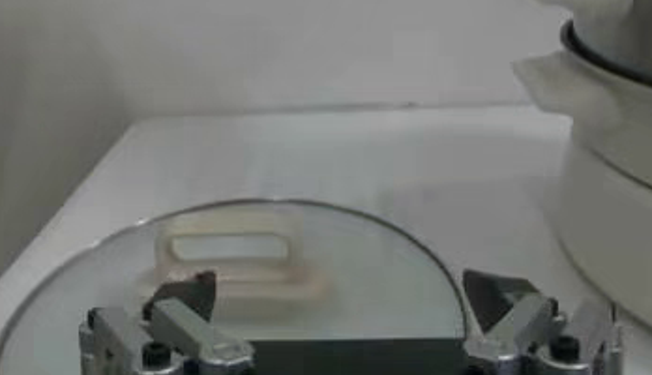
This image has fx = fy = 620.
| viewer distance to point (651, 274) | 34.3 cm |
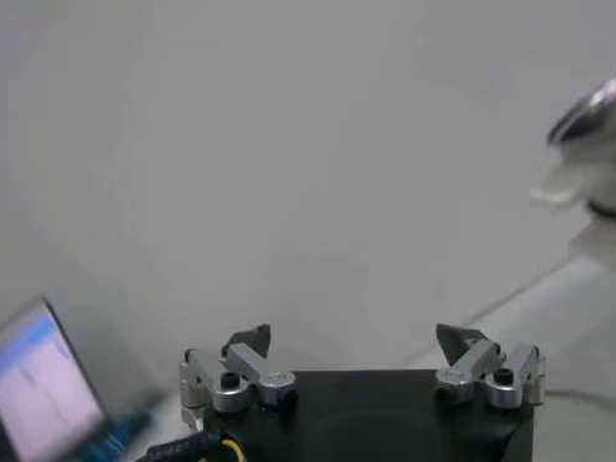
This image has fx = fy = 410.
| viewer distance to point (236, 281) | 71.1 cm |
